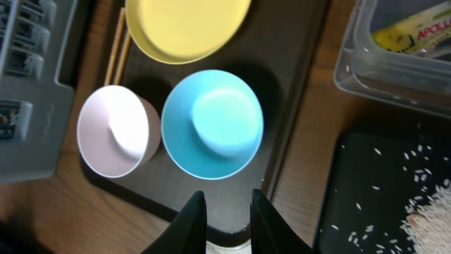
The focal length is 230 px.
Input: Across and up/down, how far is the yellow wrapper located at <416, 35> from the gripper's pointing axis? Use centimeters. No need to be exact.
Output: Right by 18 centimeters / up by 6 centimeters
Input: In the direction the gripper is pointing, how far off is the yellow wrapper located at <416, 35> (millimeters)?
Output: Roughly 152 millimeters
